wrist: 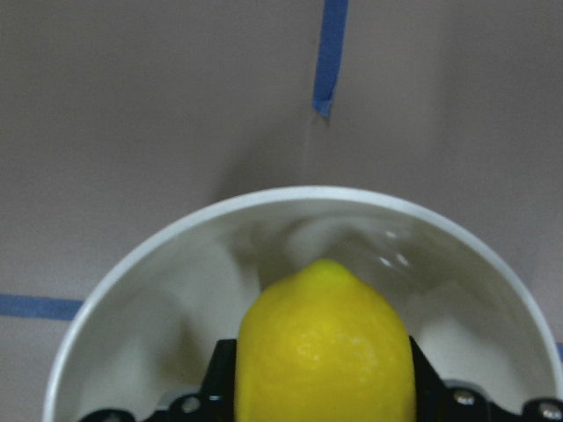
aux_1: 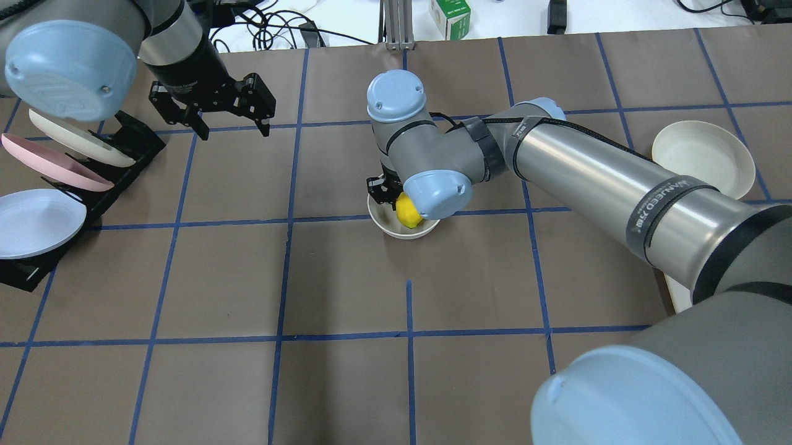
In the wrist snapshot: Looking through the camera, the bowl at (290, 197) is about 15 centimetres away.
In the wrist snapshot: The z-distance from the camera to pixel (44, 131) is 17 centimetres.
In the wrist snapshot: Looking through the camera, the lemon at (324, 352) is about 12 centimetres away.
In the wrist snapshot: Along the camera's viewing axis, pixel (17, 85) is 17 centimetres out.
